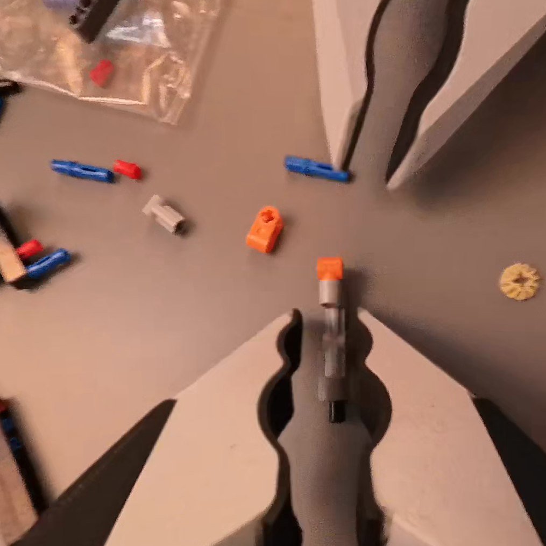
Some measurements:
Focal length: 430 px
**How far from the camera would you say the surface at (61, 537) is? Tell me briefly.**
Close to 0.06 m.

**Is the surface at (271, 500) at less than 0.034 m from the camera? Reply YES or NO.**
NO

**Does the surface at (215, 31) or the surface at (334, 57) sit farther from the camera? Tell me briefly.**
The surface at (215, 31) is deeper.

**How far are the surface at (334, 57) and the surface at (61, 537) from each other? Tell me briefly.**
They're about 0.12 m apart.

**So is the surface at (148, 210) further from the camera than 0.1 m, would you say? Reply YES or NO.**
YES

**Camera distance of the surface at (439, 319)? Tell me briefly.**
Estimated at 0.15 m.

